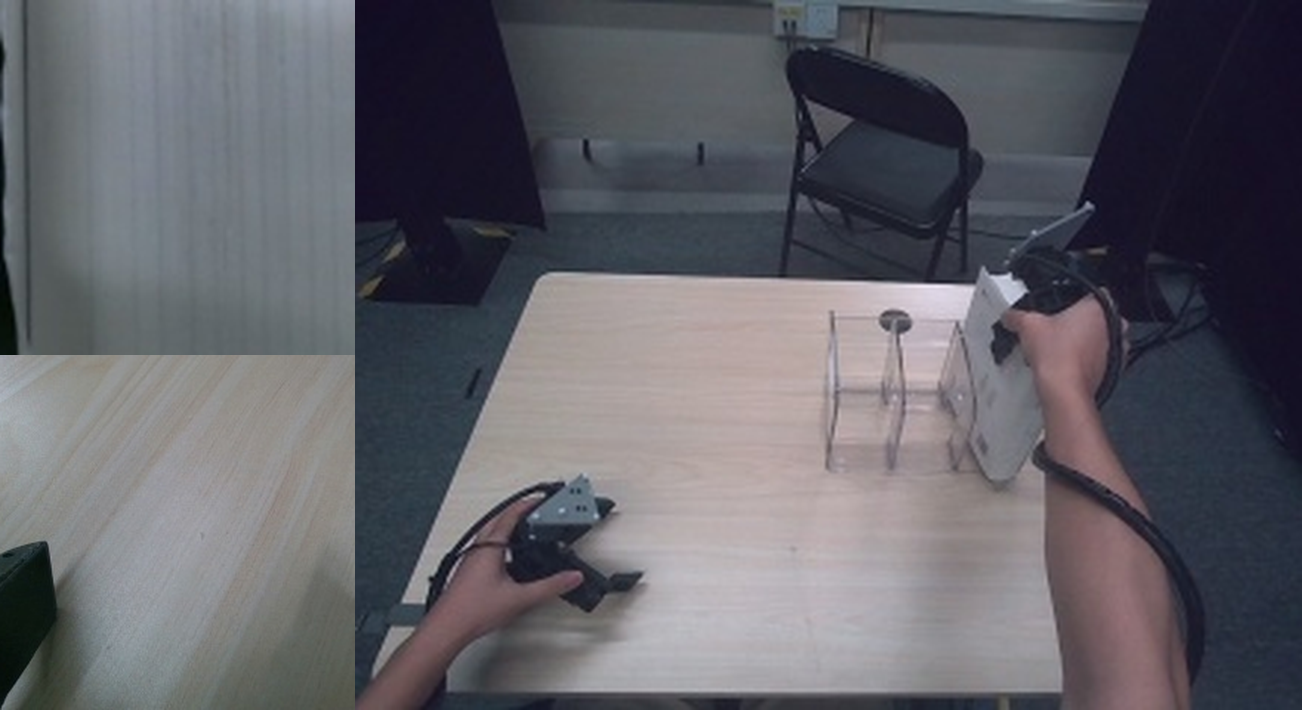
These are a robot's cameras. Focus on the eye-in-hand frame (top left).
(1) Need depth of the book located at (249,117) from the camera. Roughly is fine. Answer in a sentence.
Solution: It's about 6 cm away.
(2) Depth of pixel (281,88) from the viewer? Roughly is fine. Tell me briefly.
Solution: 6 cm, roughly.
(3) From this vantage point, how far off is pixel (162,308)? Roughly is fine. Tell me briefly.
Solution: Roughly 6 cm.
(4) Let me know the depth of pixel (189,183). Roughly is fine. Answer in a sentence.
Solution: I'd estimate 6 cm.
